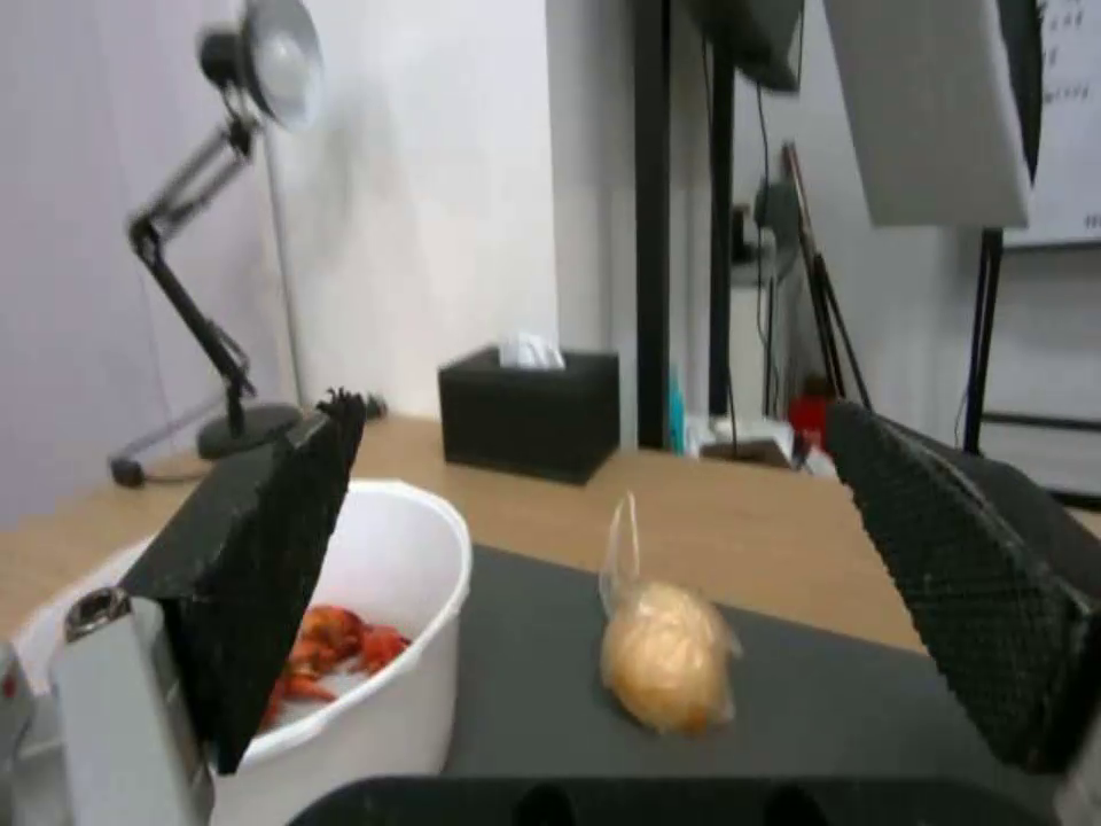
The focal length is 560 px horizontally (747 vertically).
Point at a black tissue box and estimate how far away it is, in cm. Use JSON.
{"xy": [533, 422], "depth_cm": 65.8}
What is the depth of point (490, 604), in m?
0.47
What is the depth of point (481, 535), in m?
0.57
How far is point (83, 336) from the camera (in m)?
1.14
